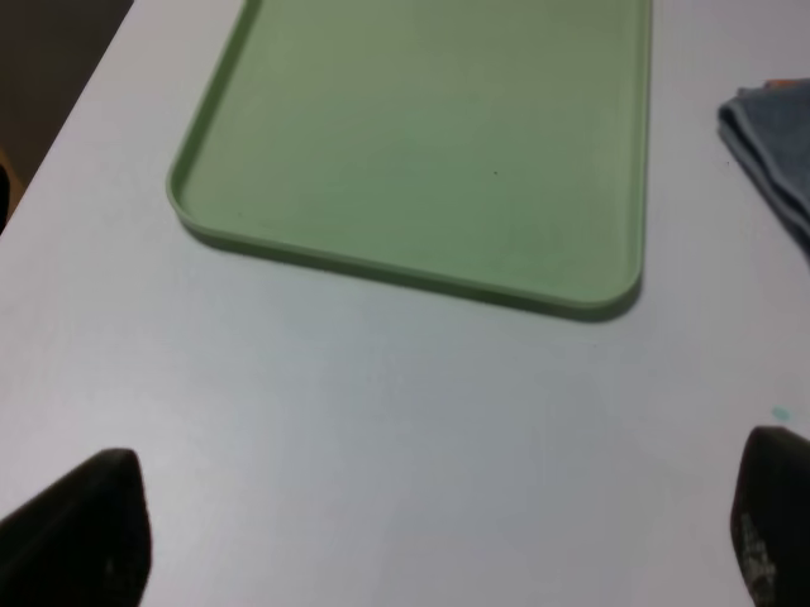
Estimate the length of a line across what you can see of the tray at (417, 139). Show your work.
Physical size ~ 27.3 cm
Opposite edges: (184, 145), (646, 160)
Apparent size = sqrt((646 - 184)**2 + (160 - 145)**2) = 462 px
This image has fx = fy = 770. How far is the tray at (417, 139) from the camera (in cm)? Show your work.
Depth = focal length * physical size / apparent size = 770 * 27.3 / 462 = 45.5 cm
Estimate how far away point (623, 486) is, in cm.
36.7
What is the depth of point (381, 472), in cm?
36.1
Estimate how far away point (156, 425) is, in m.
0.365
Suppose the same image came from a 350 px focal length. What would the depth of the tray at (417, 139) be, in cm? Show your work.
Depth = focal length * physical size / apparent size = 350 * 27.3 / 462 = 20.7 cm
